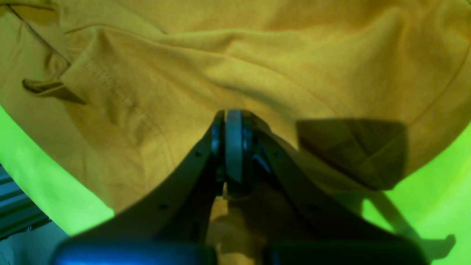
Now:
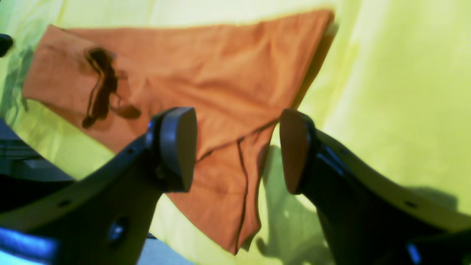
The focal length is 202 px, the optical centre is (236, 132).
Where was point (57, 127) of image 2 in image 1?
out of view
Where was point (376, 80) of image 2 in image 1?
out of view
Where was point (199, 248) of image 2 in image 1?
out of view
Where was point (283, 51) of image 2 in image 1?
[426, 51]
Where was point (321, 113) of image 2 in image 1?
[444, 197]
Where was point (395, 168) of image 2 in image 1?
out of view
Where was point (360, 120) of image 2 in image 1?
out of view
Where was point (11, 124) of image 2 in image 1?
out of view
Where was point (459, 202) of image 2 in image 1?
out of view
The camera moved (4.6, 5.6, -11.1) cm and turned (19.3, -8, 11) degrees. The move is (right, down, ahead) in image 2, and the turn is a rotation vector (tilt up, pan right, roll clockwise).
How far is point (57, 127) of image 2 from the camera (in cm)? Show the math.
In image 1: out of view, so can't triangulate
Depth by eye ≈ 33.0 cm
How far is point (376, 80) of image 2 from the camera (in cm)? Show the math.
In image 1: out of view, so can't triangulate
Depth by eye ≈ 16.8 cm
